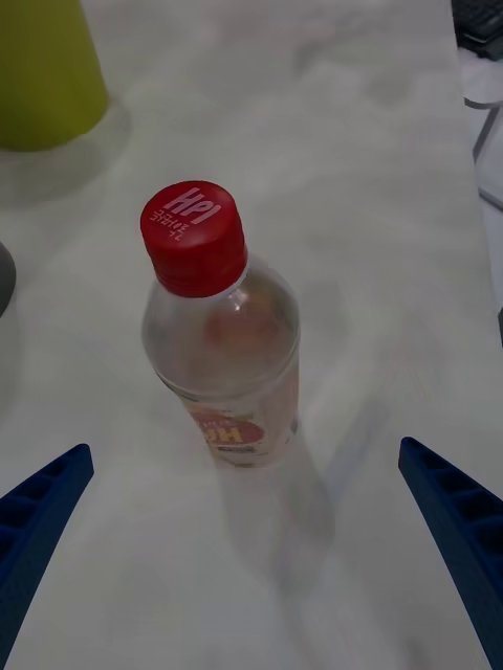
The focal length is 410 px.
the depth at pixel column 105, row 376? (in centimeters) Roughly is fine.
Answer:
33 centimeters.
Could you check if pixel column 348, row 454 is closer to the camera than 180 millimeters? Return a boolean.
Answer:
False
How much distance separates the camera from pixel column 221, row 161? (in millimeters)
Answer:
448 millimeters.
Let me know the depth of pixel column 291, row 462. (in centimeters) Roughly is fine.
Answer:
29 centimeters.
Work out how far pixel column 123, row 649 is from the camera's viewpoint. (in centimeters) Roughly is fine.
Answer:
25 centimeters.
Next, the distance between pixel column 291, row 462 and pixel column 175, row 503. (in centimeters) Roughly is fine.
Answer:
9 centimeters.
